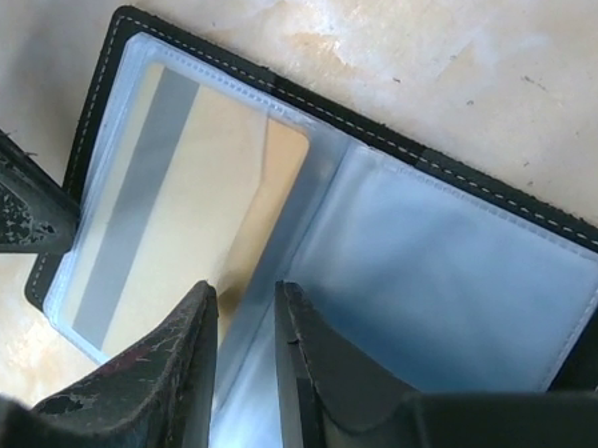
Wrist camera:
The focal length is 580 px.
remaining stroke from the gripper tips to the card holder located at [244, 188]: 2 cm.
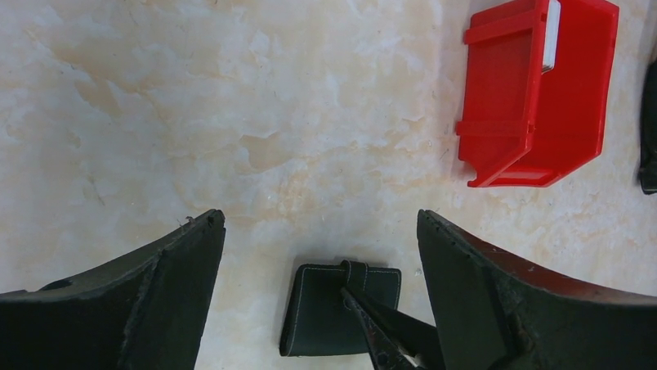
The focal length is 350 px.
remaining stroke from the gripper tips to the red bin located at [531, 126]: 13 cm.
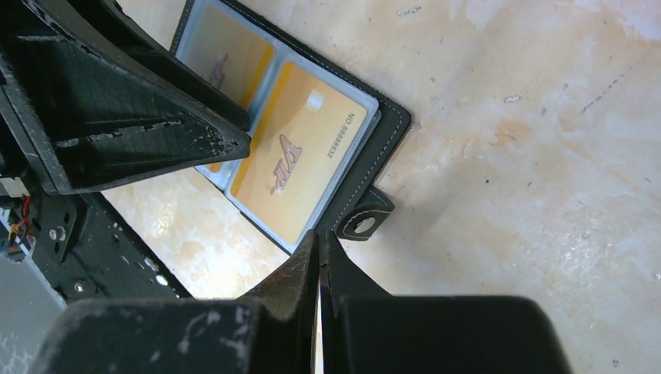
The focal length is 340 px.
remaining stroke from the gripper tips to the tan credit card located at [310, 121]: 6 cm.
